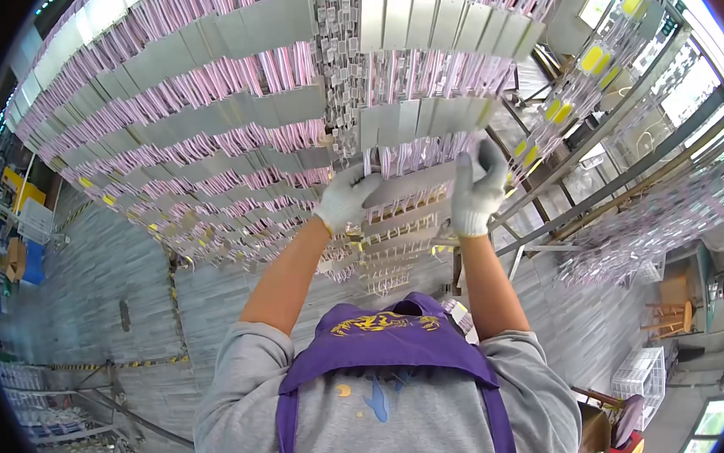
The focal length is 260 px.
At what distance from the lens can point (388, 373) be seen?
241 mm

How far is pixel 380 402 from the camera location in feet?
0.665

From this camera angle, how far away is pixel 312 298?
144.9 cm

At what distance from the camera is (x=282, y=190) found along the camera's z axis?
2.219 ft

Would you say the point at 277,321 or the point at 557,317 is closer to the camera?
the point at 277,321

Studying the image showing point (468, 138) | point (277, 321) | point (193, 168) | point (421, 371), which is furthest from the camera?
point (193, 168)

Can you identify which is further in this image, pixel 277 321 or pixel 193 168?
pixel 193 168

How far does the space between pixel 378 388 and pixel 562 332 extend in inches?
70.78

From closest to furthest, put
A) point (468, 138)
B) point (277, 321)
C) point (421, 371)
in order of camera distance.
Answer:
point (421, 371)
point (277, 321)
point (468, 138)

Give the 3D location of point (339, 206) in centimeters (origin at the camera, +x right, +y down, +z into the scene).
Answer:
(-3.7, -3.3, 41.9)

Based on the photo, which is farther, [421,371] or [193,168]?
[193,168]

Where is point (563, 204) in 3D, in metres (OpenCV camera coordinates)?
(1.546, -0.185, 1.573)

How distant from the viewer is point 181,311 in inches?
50.54

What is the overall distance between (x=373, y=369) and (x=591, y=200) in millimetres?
898

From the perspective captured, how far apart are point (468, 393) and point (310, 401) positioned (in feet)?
0.494

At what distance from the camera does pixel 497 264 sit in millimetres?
371

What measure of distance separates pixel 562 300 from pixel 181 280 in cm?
250.3

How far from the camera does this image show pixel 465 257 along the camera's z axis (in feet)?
1.327

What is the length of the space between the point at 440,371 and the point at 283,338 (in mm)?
214

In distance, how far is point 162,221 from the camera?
842 millimetres

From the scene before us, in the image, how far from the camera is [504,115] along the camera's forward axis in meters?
1.818

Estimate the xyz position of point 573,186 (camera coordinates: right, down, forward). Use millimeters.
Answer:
(1812, -358, 1684)

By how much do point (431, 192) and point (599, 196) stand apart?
2.129ft
